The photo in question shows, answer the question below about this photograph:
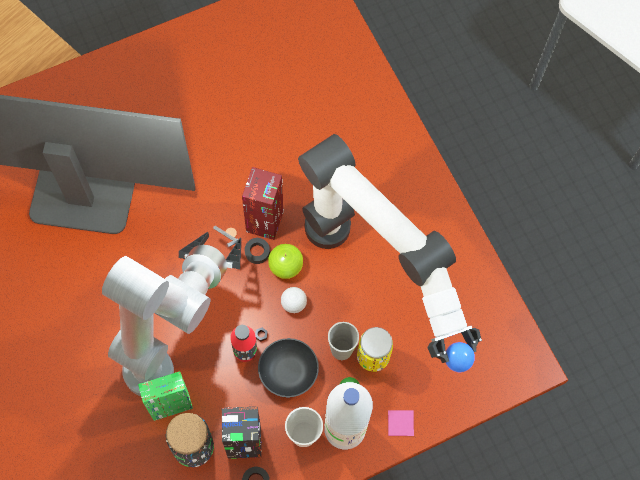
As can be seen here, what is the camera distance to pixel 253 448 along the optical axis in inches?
88.85

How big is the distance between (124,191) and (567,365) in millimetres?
1336

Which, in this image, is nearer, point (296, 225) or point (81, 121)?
point (81, 121)

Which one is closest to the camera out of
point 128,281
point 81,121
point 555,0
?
point 128,281

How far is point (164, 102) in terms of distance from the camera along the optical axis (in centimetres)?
264.5

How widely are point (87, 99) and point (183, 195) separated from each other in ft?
1.109

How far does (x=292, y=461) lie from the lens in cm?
235.4

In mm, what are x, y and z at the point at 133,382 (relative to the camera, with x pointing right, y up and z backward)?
(-393, -300, -2372)

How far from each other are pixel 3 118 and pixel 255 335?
669mm

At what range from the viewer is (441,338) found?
2212 mm

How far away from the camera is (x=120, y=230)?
251.9cm

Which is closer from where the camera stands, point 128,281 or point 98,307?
point 128,281

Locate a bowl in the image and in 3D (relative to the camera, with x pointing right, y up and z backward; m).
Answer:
[288,367], at (-0.068, -0.274, -2.421)

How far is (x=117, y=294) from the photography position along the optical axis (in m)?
1.985

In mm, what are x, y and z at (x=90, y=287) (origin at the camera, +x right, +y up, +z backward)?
(-505, -105, -2481)

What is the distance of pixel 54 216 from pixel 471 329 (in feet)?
3.182

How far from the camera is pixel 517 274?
3.200 meters

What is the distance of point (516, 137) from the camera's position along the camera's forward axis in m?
3.353
